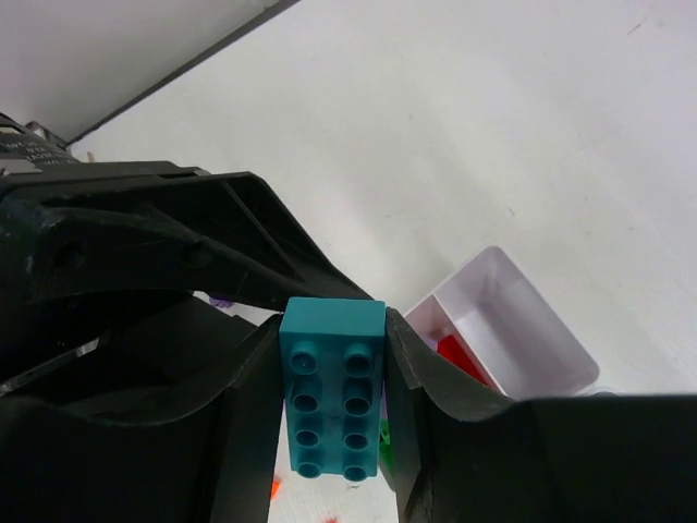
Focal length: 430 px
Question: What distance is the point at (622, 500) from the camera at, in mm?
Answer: about 30 mm

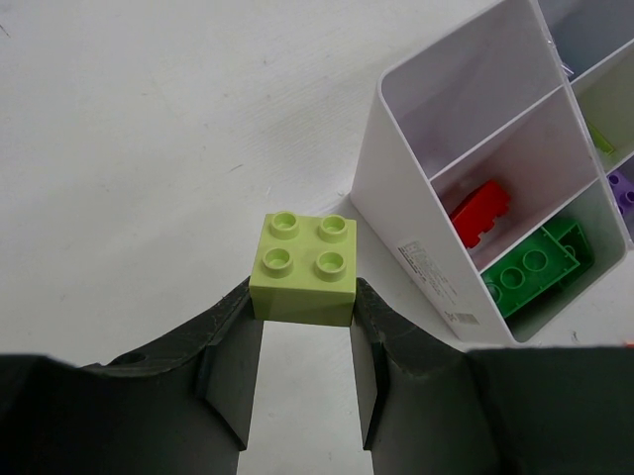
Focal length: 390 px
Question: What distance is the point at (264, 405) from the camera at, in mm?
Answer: about 255 mm

